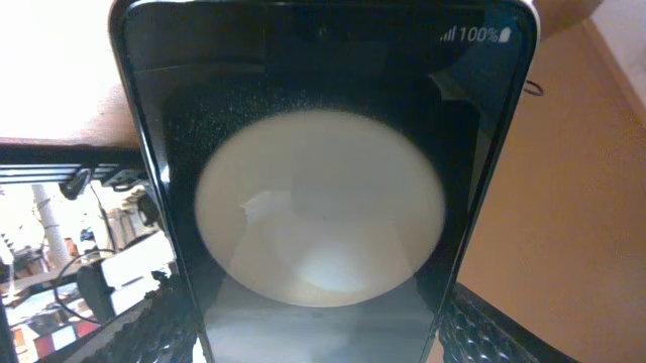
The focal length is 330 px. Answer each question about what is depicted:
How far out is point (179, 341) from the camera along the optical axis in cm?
8.7

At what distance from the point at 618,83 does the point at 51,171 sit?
3.468 feet

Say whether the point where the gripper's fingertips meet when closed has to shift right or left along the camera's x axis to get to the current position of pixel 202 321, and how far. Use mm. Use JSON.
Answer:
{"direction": "left", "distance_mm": 33}

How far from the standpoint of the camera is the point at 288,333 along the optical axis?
9.2cm

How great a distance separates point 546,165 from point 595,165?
93mm

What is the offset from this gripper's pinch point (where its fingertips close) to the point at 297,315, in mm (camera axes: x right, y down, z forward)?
(-6, 2, -8)

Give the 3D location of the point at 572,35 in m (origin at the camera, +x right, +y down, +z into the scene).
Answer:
(0.578, -0.340, 0.752)

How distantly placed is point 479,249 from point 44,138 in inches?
34.25

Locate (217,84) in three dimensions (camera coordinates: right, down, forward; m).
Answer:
(-0.020, -0.018, 0.061)

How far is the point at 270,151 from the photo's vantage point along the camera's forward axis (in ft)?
0.217

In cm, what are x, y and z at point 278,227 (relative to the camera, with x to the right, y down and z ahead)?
(-1.0, 1.0, 7.4)

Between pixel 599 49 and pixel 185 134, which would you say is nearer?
pixel 185 134

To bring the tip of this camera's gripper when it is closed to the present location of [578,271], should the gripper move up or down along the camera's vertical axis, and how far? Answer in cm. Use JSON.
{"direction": "down", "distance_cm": 17.1}

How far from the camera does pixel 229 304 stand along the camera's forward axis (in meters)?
0.086

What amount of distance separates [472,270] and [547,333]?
20.8cm

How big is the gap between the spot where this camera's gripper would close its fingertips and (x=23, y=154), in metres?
0.421

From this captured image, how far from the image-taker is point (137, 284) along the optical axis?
552mm

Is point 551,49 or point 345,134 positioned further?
point 551,49

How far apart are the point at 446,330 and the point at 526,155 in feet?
2.745

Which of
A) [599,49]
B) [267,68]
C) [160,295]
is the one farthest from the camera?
[599,49]

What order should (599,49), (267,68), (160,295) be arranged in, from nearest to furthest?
(267,68) → (160,295) → (599,49)

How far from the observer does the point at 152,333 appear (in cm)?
7.4

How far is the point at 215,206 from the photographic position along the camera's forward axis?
72 mm

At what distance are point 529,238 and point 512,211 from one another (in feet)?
0.242

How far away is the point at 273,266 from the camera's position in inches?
3.11

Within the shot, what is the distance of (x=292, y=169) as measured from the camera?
6.8 centimetres

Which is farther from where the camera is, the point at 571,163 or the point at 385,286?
the point at 571,163
